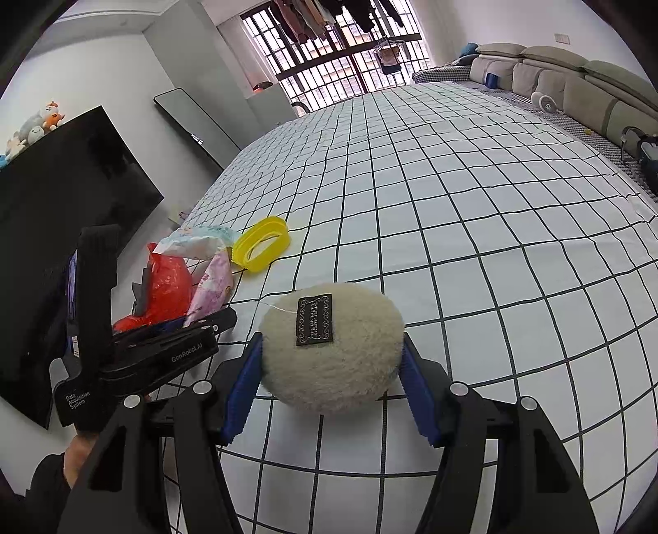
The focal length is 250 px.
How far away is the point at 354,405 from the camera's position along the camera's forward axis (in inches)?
4.08

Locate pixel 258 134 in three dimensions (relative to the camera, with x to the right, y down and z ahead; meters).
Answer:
(-0.651, -1.340, 1.984)

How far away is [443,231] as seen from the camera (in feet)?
0.650

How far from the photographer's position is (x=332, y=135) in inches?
19.98

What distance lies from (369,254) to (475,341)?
0.377 ft

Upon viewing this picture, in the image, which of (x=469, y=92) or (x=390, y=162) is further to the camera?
(x=469, y=92)

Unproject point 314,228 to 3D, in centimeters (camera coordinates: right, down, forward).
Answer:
(-1.7, -5.7, 27.5)

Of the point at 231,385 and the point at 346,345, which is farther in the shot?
the point at 346,345

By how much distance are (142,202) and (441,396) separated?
5.196 feet

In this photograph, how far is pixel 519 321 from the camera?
124 millimetres

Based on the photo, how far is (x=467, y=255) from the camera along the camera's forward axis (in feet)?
0.565

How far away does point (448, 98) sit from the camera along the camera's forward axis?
0.472 m

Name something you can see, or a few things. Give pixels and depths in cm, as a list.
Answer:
- fluffy pom-pom (332, 353): 10.6 cm

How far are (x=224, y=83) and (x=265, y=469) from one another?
8.193ft

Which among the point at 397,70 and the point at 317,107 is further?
the point at 317,107

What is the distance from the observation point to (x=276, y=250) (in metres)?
0.263

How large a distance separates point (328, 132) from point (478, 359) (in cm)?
59.6

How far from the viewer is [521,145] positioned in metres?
0.237
